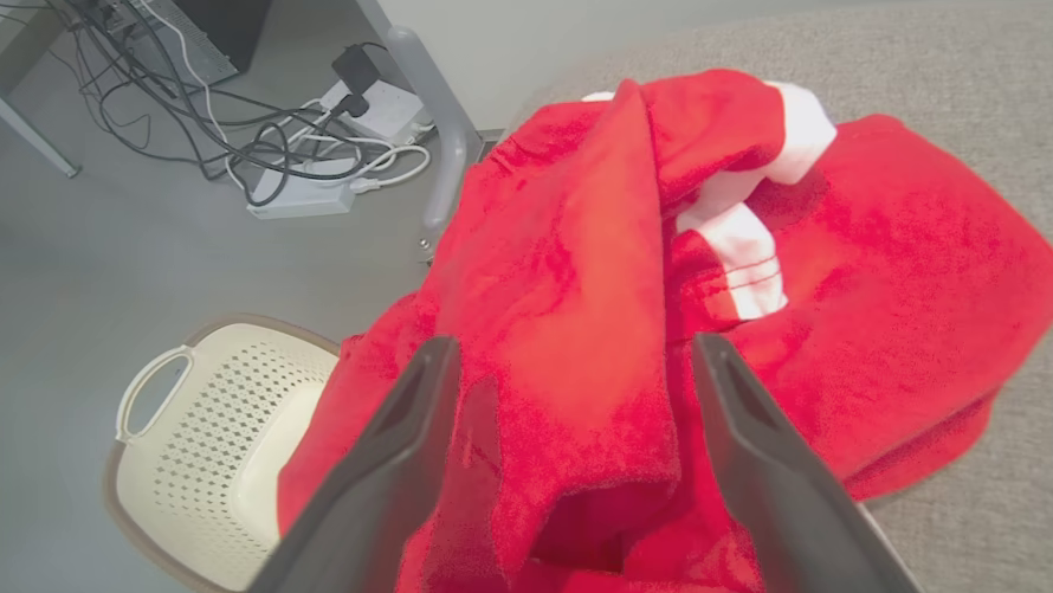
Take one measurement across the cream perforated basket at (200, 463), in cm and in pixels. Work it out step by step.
True size: about 26.5 cm
Opposite edges: (166, 571), (249, 316)
Size in pixels = sqrt((249 - 166)^2 + (571 - 316)^2) = 268 px
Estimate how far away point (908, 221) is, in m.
0.171
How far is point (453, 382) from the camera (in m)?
0.094
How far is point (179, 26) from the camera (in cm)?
113.8
